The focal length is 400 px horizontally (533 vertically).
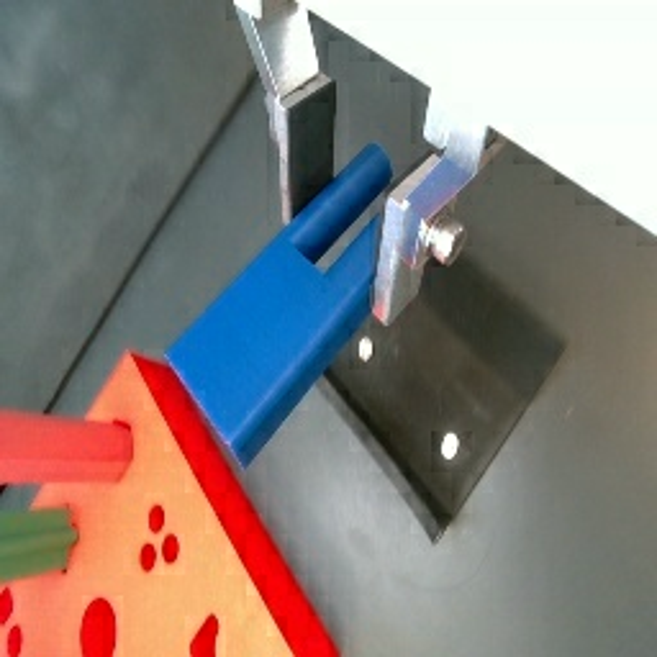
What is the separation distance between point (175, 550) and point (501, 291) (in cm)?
25.5

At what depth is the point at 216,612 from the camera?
0.829 ft

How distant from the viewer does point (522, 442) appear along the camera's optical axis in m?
0.252

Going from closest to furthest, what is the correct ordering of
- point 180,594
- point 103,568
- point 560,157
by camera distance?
point 560,157 < point 180,594 < point 103,568

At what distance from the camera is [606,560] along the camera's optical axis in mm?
225

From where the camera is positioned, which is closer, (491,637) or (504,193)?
(491,637)

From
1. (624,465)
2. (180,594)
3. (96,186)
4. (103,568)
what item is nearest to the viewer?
(624,465)

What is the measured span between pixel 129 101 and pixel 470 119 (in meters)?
0.357

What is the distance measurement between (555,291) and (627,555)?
0.121m

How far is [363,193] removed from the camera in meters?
0.164

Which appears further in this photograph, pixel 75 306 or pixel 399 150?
pixel 75 306

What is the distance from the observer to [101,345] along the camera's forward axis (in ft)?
1.326

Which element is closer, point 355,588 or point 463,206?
point 355,588

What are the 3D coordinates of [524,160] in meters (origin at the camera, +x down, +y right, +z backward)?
(-0.091, 0.145, -0.283)

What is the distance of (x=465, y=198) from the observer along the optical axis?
294 mm

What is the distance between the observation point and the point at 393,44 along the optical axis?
0.266 ft

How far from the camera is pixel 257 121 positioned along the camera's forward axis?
382 millimetres

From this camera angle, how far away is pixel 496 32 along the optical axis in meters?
0.065

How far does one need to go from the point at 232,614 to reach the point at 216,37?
1.182ft

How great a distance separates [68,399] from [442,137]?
426mm

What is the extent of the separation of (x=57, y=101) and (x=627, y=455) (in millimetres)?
473

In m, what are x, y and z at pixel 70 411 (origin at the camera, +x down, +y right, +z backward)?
(0.061, -0.254, -0.404)

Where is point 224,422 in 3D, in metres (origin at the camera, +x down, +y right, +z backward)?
(0.020, -0.029, -0.120)
